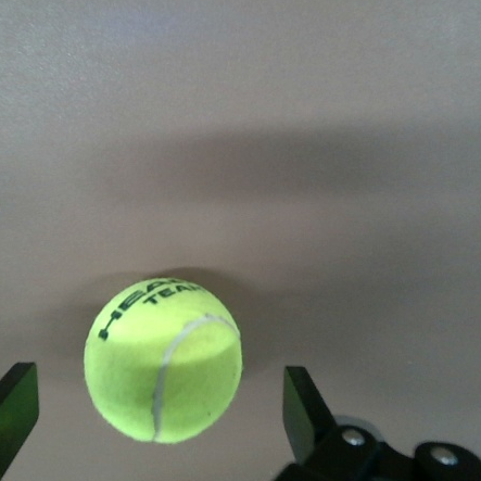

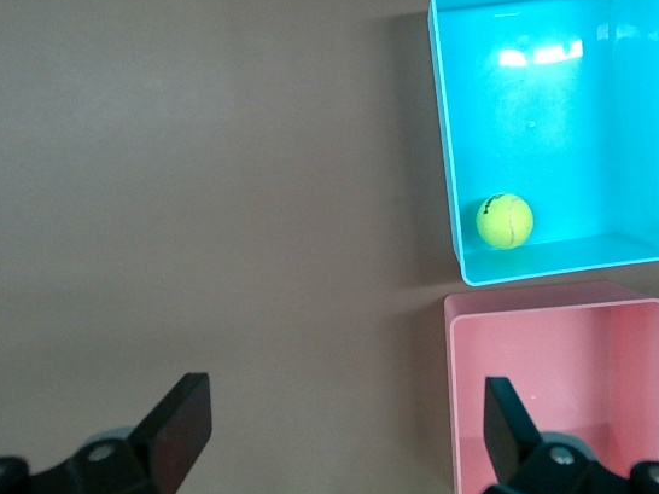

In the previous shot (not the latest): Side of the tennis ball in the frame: left.
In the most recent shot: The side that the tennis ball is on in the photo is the right.
